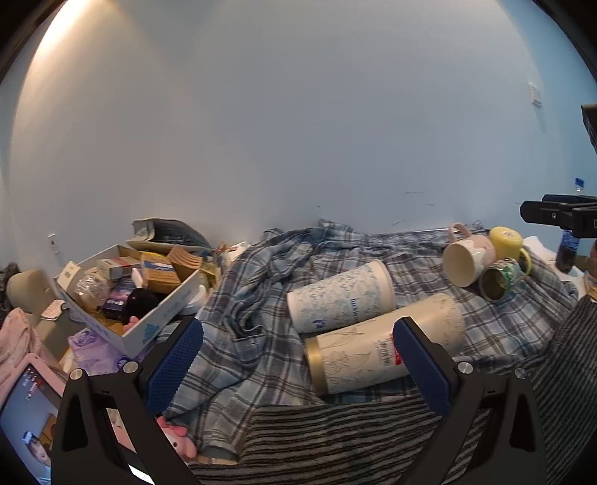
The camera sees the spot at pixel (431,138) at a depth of 0.47 metres.
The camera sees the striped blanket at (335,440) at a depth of 0.14 metres.
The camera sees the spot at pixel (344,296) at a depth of 0.28 metres.
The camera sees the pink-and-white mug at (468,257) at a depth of 0.31 metres.
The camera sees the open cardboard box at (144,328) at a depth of 0.23 metres.
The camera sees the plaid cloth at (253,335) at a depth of 0.26 metres.
